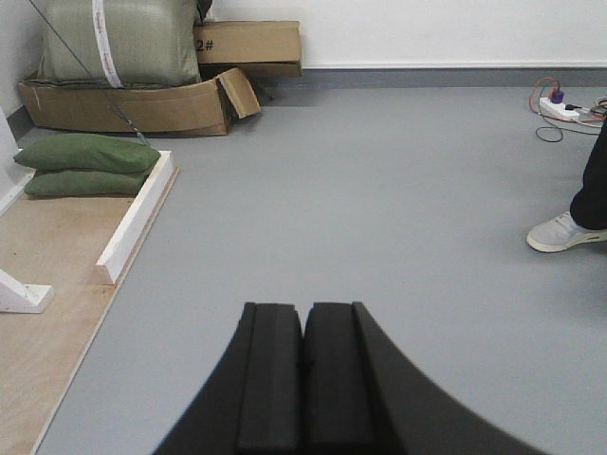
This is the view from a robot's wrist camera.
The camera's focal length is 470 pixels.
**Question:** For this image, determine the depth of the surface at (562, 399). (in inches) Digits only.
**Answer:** 42.5

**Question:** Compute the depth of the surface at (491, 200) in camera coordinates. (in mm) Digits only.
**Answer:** 1706

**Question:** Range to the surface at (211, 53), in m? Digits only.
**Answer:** 2.190

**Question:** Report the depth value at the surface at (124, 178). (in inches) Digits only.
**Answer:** 66.9

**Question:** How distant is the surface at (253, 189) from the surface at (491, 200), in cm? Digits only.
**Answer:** 87.4

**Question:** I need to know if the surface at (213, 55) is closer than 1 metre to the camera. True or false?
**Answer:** False

